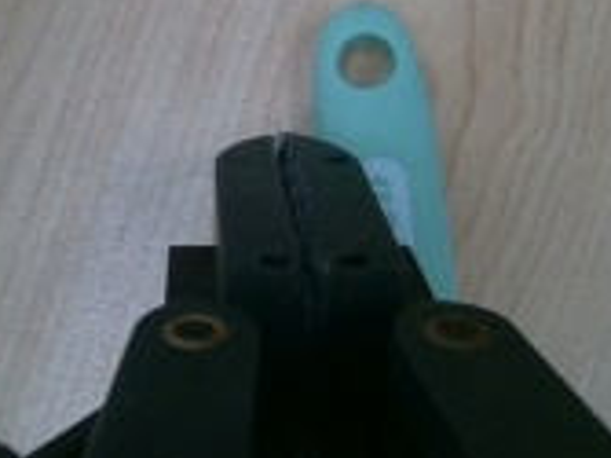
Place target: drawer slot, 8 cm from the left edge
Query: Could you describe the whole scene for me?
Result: A black gripper with its two fingers closed together fills the lower middle of the view. Behind it, a flat mint-green handle with a hole at its rounded end and a pale label lies on a light wood-grain surface. The picture is somewhat blurry.
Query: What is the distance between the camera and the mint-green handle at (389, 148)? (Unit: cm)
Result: About 9.5 centimeters
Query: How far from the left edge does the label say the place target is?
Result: The label puts it 8 cm from the left edge.
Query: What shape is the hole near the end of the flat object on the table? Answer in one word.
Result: Round
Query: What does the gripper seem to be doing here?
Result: Possibly reaching for a utensil
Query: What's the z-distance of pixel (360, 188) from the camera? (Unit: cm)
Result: About 8.8 centimeters
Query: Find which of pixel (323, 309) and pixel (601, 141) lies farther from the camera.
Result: Pixel (601, 141)
